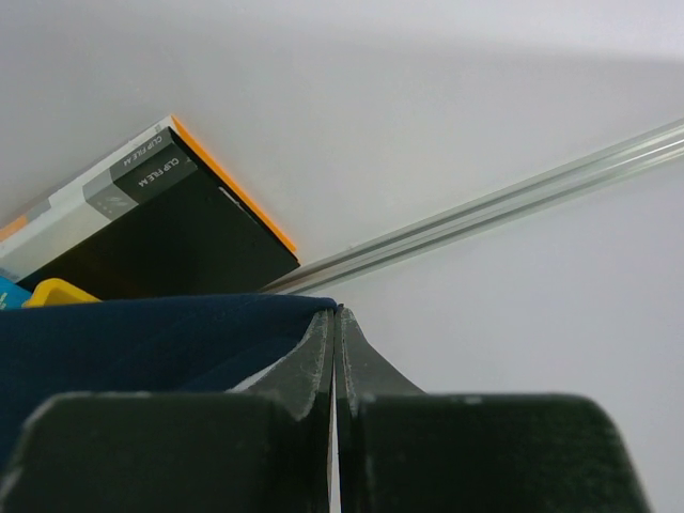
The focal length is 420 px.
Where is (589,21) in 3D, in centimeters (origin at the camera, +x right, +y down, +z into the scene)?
(23.0, -21.7, 38.1)

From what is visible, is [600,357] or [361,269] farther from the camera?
[361,269]

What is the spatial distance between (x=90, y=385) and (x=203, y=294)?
1.289 feet

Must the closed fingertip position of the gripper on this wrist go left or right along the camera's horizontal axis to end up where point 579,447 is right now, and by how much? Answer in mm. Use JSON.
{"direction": "right", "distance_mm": 20}

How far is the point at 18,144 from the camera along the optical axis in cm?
45.0

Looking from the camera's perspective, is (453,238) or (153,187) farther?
(453,238)

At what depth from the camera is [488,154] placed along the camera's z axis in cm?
47.8

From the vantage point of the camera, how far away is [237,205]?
479 millimetres

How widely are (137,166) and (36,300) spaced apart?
19.5 cm

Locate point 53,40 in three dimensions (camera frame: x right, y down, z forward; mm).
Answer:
(-257, -195, 371)

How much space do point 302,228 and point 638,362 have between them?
389 millimetres

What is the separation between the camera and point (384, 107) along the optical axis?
0.43 meters

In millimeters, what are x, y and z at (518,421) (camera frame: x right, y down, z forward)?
(14, 13, 33)

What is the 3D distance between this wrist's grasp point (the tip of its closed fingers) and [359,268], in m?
0.42

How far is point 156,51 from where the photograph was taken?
1.253ft

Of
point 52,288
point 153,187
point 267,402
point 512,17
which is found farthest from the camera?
point 52,288

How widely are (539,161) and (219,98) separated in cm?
36.5

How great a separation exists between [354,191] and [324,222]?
2.49 inches

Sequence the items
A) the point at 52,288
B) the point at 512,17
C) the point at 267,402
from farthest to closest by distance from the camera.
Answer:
1. the point at 52,288
2. the point at 512,17
3. the point at 267,402

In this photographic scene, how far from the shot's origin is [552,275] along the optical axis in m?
0.45

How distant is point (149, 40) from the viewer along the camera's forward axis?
373mm

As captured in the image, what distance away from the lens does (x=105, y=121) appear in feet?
1.42

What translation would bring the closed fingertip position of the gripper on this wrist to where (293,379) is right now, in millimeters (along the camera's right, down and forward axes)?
(-7, 4, -65)

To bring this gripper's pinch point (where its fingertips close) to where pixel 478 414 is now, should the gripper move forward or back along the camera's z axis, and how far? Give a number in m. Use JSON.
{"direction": "back", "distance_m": 0.116}

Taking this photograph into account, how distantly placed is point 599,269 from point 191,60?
455 millimetres

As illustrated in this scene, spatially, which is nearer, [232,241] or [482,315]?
[482,315]

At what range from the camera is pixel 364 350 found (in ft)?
0.33
